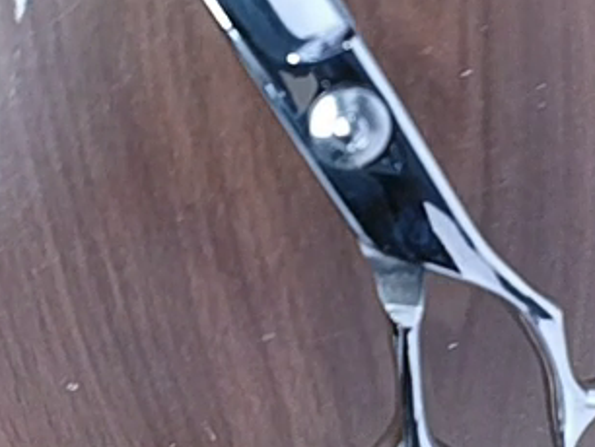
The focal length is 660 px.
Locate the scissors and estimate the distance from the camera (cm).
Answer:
(354, 133), 7.3 cm

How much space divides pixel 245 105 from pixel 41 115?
0.048 metres

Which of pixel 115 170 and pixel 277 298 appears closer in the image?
pixel 115 170

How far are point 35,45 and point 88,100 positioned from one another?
0.017 meters

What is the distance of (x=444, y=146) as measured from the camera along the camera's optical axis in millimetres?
168

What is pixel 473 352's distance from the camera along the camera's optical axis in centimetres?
19.6

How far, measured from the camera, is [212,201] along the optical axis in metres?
0.159

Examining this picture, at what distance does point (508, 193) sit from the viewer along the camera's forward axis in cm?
17.7

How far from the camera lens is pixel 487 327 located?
0.193m

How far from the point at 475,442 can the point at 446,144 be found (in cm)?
10.7

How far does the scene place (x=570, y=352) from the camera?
0.679 ft

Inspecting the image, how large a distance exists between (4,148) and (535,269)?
15.0cm

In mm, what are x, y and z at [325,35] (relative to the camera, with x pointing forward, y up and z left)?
(69, 20, -3)

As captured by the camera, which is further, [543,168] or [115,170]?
[543,168]

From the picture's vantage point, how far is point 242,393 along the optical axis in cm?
18.2

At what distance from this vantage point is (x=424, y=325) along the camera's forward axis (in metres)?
0.187

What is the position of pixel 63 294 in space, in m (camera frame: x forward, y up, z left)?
(0.159, -0.019, 0.059)

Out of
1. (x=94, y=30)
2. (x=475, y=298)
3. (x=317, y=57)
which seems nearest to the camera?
(x=317, y=57)
